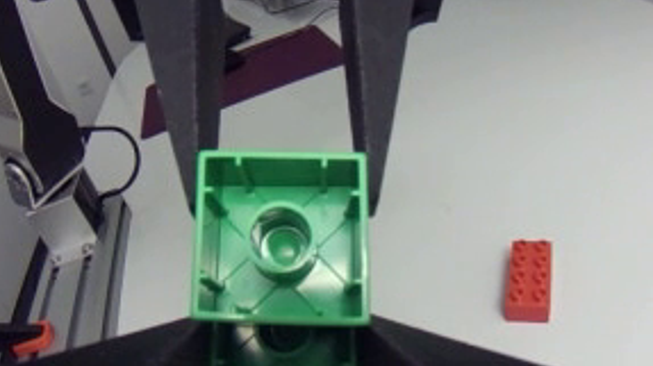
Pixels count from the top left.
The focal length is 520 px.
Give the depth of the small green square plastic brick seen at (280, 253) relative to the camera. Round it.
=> around 10cm
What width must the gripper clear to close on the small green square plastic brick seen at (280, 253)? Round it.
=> around 3cm
